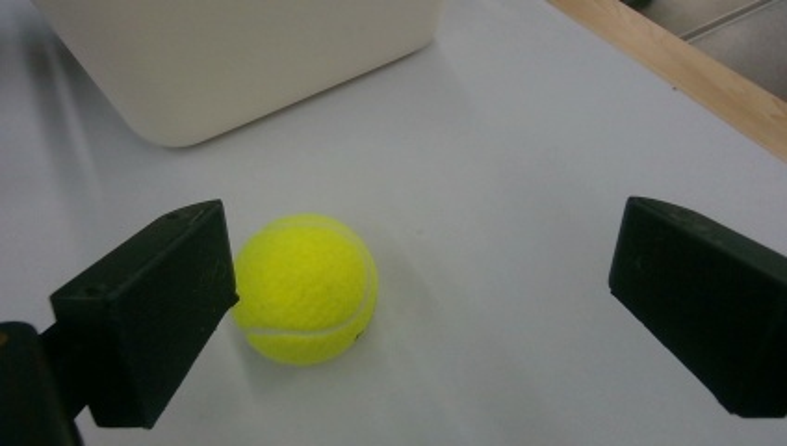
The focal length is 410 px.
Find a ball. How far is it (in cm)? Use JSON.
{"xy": [307, 287], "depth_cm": 15.6}
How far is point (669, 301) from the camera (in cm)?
8.0
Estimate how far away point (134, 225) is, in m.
0.239
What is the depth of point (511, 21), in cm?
35.7
